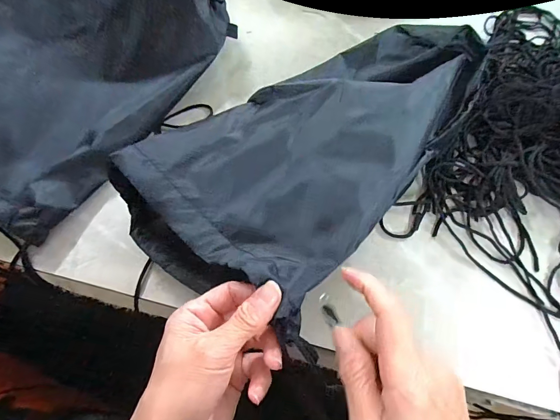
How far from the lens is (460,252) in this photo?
1.196 feet

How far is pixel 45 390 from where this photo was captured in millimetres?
644

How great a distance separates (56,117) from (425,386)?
459 mm

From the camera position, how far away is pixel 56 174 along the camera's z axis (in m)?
0.373

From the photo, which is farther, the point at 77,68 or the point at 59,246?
the point at 77,68

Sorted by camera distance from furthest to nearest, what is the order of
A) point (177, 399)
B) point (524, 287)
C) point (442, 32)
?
point (442, 32), point (524, 287), point (177, 399)

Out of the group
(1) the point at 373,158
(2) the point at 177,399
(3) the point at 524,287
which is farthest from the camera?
(3) the point at 524,287

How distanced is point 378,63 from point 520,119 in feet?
0.637

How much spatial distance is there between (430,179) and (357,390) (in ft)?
0.955

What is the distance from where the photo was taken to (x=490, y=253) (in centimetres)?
36.4

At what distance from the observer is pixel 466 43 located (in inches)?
15.83

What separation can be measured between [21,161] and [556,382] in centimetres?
58.9

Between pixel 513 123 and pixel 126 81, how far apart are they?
49.5 centimetres

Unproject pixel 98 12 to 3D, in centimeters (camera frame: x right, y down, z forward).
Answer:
(-23.3, -25.4, 44.3)

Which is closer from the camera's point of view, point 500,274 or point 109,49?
point 500,274

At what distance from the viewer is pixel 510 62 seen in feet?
1.594

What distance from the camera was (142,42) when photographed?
0.441m

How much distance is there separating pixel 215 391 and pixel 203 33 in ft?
1.394

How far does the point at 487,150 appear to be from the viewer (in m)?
0.420

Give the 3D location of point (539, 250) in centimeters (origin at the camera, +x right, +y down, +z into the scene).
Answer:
(29.2, 4.5, 36.9)

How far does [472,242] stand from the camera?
0.370 m

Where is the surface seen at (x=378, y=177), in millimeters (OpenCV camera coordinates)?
(86, -28, 290)

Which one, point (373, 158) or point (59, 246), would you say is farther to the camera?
point (59, 246)
